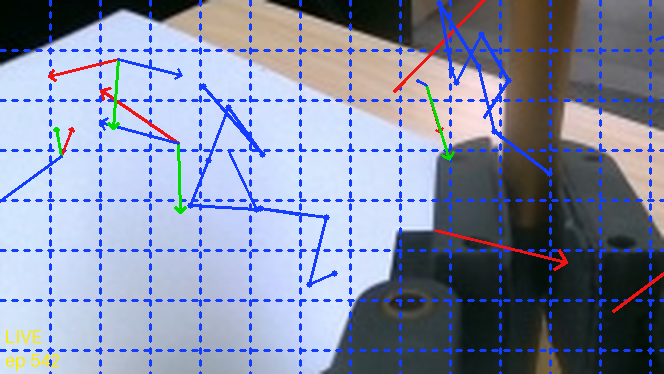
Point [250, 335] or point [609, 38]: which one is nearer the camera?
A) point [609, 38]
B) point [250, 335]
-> B
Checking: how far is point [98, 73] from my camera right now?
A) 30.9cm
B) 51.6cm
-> B
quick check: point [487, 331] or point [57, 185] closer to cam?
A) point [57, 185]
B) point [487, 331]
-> B
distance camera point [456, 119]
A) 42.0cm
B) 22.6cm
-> A
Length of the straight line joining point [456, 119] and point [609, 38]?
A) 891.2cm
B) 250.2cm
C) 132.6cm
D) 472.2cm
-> C
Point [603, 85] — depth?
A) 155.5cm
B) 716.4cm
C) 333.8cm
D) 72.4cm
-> A
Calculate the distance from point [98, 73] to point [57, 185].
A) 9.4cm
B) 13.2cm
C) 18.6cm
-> B
